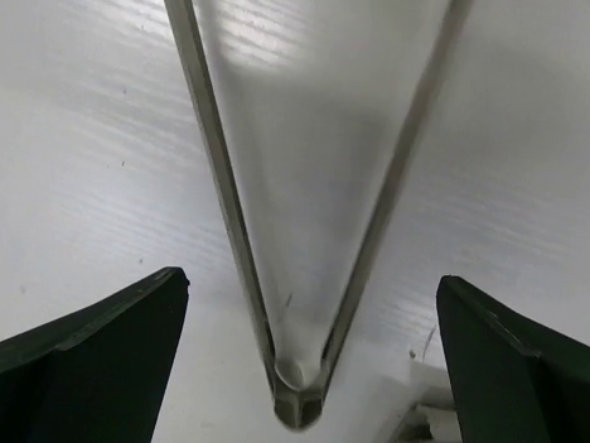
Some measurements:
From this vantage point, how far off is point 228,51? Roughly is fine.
Around 0.17 m.
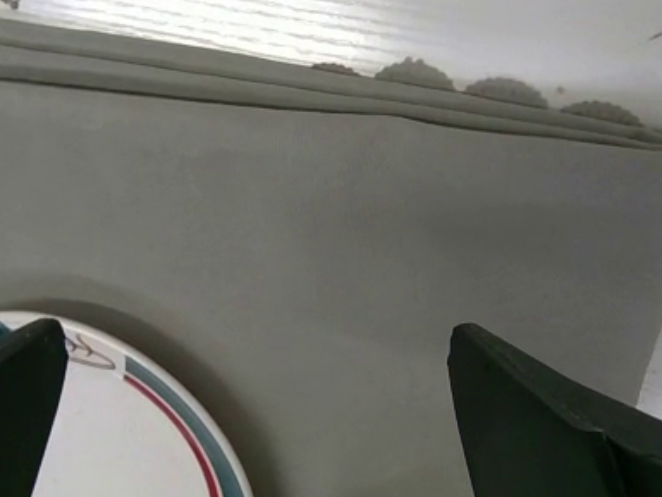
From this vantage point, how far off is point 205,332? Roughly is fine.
Around 0.29 m.
